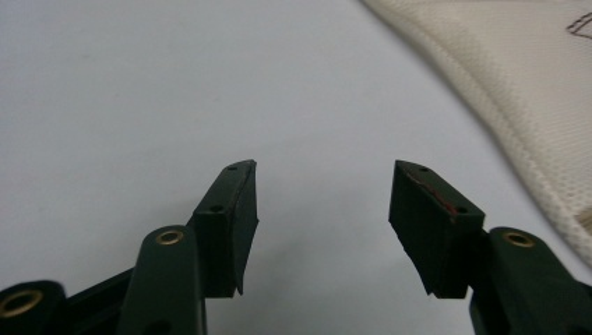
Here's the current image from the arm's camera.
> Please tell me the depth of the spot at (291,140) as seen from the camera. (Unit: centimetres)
That's 16.0 cm.
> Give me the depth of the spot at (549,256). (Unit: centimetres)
Around 6.0 cm.
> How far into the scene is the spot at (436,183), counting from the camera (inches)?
It's about 3.3 in away.
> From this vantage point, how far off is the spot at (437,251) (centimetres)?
I'd say 7.5 cm.
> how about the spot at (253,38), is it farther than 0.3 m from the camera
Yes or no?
no
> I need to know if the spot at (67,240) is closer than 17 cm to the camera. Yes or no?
yes
